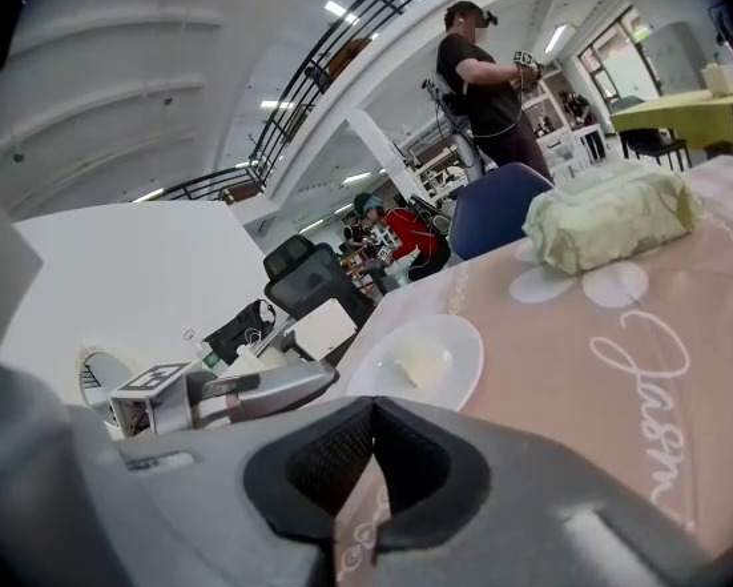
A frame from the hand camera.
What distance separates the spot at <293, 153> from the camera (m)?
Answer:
Somewhere near 2.644 m.
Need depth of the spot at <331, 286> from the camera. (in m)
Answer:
I'd say 1.193 m.
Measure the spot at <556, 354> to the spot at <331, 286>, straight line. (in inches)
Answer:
About 45.1 in apart.
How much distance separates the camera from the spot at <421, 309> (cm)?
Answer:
I'd estimate 28.1 cm.
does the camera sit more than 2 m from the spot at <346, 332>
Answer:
No
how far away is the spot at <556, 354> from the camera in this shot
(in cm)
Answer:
It's 10.2 cm away.
